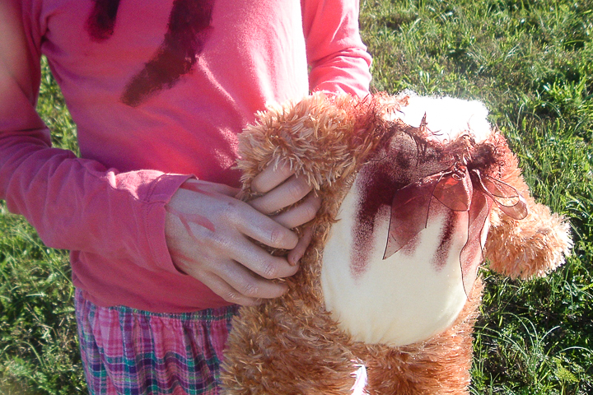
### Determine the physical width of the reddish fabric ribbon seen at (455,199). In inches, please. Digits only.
5.5

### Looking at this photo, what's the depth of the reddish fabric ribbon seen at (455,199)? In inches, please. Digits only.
23.9

